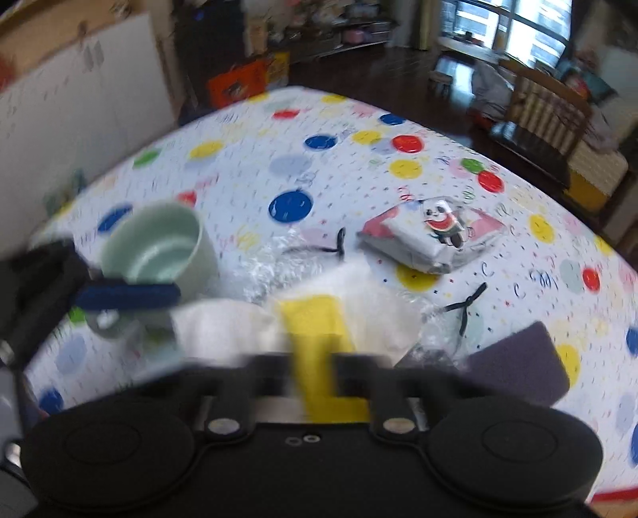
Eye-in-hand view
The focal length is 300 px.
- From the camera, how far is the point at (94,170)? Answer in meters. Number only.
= 1.431
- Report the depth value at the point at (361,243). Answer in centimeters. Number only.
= 26.6
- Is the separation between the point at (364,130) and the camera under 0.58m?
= Yes
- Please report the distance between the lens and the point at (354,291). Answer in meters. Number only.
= 0.162
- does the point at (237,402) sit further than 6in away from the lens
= No
